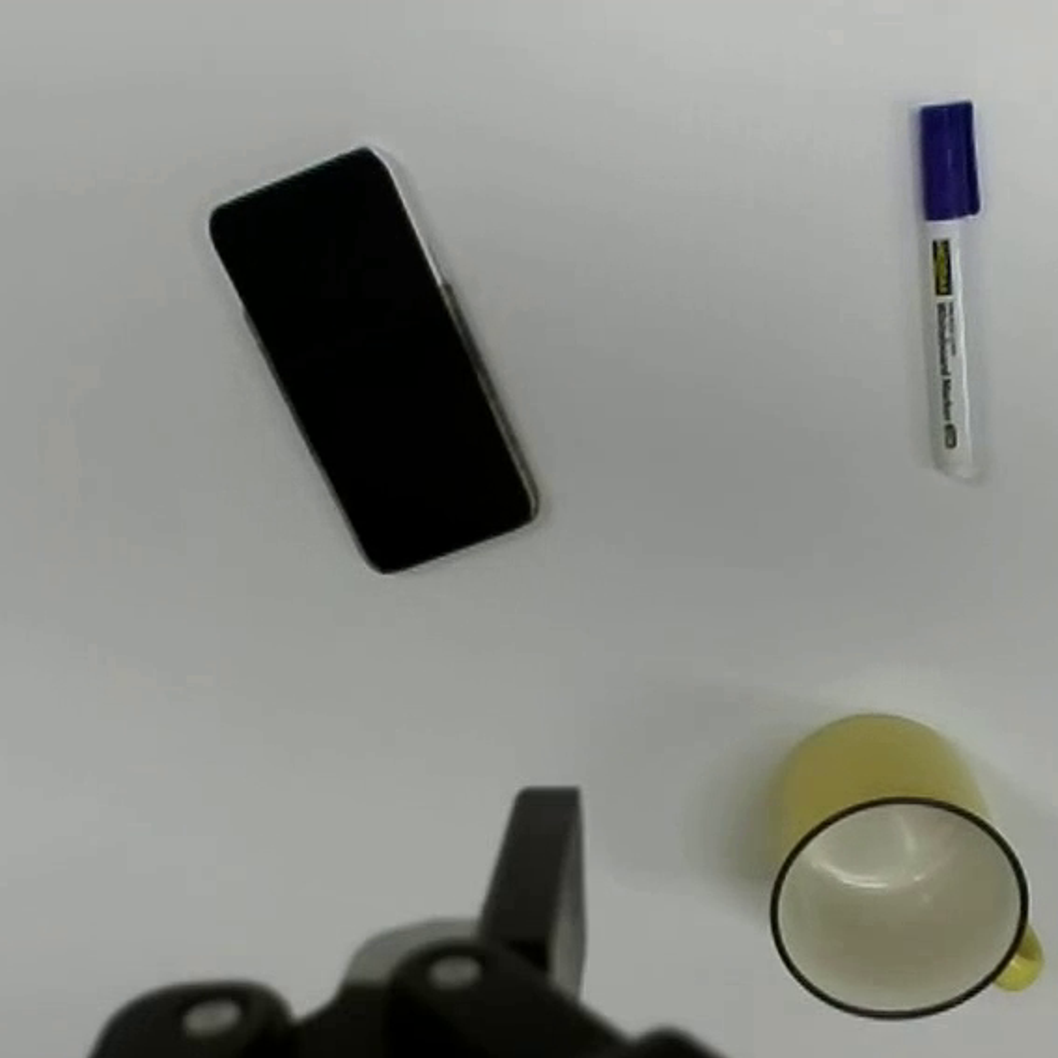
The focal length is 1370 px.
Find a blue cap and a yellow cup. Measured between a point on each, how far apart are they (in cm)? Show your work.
Blue cap: pixel (946, 124), depth ≈ 46.9 cm
Yellow cup: pixel (896, 898), depth ≈ 57.6 cm
Gap in the image plane ≈ 28.3 cm
Depth gap = 57.6 - 46.9 = 10.7 cm
Total distance = √(gap in the image plane² + depth gap²) = √(28.3² + 10.7²) = 30.3 cm
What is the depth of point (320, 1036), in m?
0.116
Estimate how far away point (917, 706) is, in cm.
57.2
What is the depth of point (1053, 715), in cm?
57.3
